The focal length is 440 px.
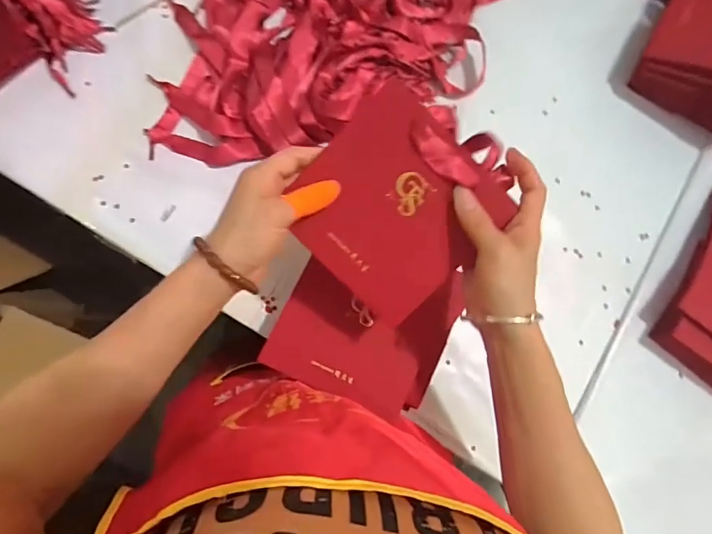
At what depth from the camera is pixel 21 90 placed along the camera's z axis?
49.4cm

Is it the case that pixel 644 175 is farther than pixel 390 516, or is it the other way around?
pixel 644 175

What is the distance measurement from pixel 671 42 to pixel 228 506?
65.8 centimetres

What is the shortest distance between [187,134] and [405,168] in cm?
29.1

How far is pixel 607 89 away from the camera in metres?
0.557

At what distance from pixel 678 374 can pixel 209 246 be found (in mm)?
521

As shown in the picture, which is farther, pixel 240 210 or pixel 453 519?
pixel 240 210

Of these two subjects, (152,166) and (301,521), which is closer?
(301,521)

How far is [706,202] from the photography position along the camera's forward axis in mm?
534

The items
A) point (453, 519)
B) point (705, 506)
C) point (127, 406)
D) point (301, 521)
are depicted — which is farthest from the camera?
point (705, 506)

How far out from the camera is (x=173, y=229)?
487mm

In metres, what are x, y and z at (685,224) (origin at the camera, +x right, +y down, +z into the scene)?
(0.396, -0.051, 0.528)

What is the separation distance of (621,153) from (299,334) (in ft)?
1.482

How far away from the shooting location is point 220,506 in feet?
0.600

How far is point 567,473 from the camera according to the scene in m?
0.313

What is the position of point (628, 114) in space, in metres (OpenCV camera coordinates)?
(0.342, -0.191, 0.552)

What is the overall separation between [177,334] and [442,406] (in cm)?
30.0

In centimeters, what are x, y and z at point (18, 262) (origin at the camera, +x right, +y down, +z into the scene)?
(-51.3, -0.7, 68.2)

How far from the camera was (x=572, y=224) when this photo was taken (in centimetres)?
52.3

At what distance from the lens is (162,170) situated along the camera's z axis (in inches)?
19.47

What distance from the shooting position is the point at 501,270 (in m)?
0.314

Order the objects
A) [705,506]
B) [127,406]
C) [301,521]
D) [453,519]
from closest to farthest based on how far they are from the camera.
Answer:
[301,521] < [453,519] < [127,406] < [705,506]

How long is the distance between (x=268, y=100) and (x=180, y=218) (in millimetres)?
159
